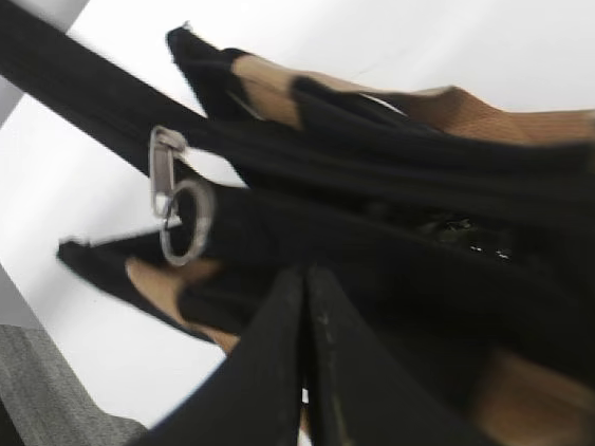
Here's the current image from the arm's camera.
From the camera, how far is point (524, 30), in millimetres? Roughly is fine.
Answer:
358 millimeters
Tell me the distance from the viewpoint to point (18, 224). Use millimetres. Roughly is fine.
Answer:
645 millimeters
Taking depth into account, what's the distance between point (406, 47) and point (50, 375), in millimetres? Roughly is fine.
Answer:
1477 millimeters
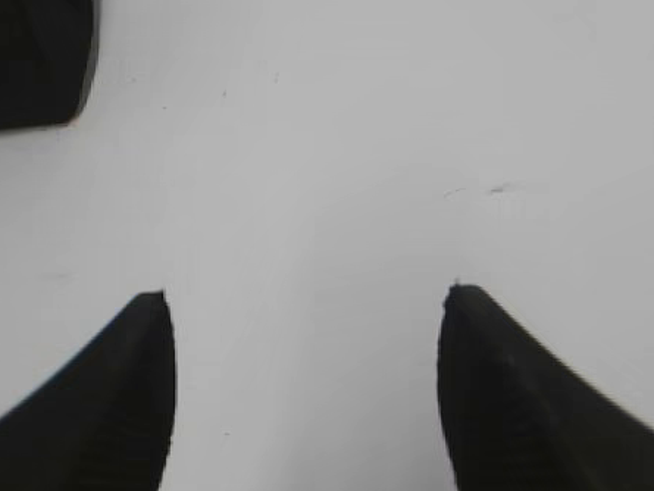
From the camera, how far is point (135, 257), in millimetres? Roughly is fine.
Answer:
382 millimeters
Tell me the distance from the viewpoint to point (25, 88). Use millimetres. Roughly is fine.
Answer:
403 millimeters
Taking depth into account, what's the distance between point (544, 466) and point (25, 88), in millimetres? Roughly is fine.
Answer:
394 millimeters
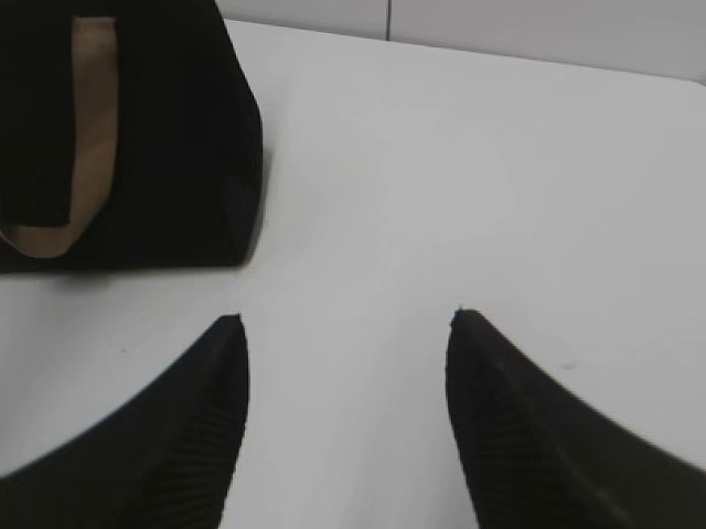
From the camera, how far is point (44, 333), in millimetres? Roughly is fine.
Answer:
334 millimeters
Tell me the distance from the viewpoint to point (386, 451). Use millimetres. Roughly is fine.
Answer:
286 millimeters
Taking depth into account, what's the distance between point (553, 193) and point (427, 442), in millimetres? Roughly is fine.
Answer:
210 millimeters
